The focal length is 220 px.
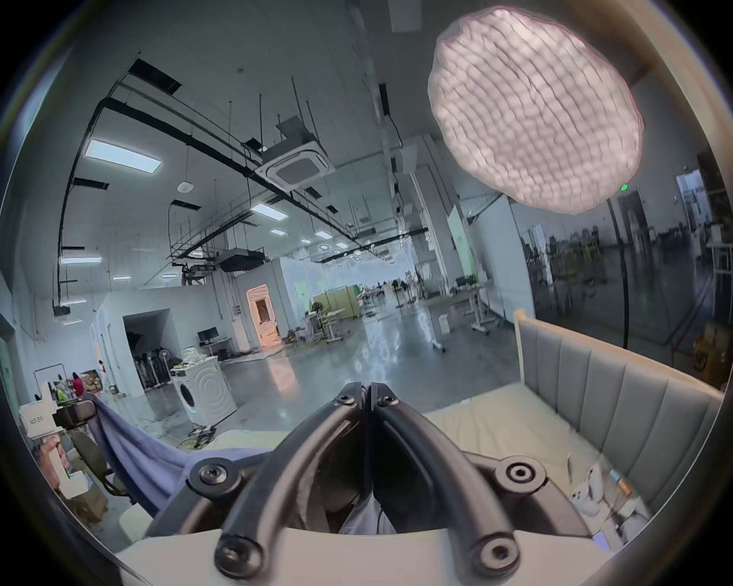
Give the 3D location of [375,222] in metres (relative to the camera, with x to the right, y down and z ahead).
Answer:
(0.280, -2.183, 6.490)

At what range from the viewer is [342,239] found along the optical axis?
6.458 metres

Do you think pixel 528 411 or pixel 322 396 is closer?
pixel 528 411

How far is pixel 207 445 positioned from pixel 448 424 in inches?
61.79

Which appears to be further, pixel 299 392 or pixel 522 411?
pixel 299 392

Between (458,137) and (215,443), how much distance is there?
2.176m

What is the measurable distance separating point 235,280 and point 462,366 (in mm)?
6929

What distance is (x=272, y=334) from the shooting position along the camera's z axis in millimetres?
6425

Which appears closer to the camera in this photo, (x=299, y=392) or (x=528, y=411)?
(x=528, y=411)

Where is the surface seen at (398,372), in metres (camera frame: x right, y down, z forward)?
(0.416, 1.049, 2.717)

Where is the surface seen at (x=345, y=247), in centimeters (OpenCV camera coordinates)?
(-65.4, -138.8, 648.0)

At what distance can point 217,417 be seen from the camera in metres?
2.301

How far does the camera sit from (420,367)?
8.694 ft

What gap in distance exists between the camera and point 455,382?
1993mm

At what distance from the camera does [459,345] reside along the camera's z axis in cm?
286.5

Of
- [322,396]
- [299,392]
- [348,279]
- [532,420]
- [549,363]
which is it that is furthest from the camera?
[348,279]

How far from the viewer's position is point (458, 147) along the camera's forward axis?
70.9 cm

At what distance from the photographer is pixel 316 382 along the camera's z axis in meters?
3.067

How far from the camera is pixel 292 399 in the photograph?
2626 mm

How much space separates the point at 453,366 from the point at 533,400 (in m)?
1.790

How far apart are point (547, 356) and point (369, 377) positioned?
251.7 cm

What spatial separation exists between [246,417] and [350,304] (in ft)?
14.700

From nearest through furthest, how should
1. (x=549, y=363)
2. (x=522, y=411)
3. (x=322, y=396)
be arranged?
(x=549, y=363)
(x=522, y=411)
(x=322, y=396)
